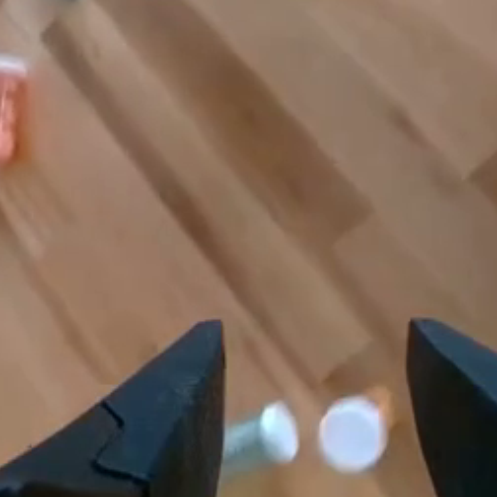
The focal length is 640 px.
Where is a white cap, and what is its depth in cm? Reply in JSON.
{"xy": [352, 428], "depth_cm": 26.3}
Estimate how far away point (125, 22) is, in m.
0.396
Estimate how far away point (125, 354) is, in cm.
37.3
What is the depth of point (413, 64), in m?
0.332
